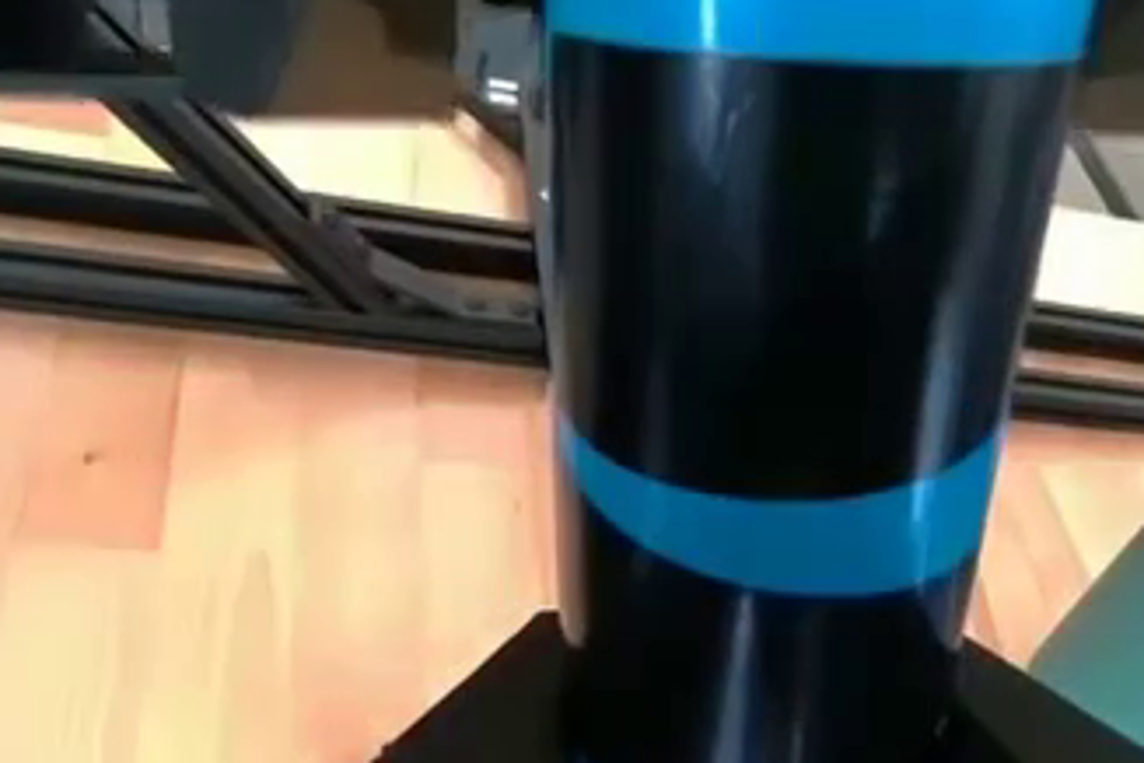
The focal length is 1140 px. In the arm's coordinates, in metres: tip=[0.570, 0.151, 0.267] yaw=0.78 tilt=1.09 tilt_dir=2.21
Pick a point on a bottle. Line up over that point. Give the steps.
Bottle: at (802, 341)
Where the gripper would land: (747, 665)
Error right in the picture ~ -0.013 m (measured parallel to the ground, though from here the point appears right of the landing spot)
Error up in the picture ~ -0.006 m (measured parallel to the ground, though from here the point appears above the landing spot)
Picture right, in the arm's axes = (cos(yaw), sin(yaw)) = (cos(0.78), sin(0.78)) = (0.711, 0.703)
Picture up, in the arm's axes = (-sin(yaw), cos(yaw)) = (-0.703, 0.711)
Move = error right * picture right + error up * picture up = -0.013 * (0.711, 0.703) + (-0.006) * (-0.703, 0.711) = (-0.005, -0.013) m
Goal = tip + move = (0.570, 0.151) + (-0.005, -0.013) = (0.565, 0.138) m
Length of the move = sqrt((-0.005)**2 + (-0.013)**2) = 0.014 m
Lined up before the move (within 0.02 m)? 0.014 < 0.02, so yes
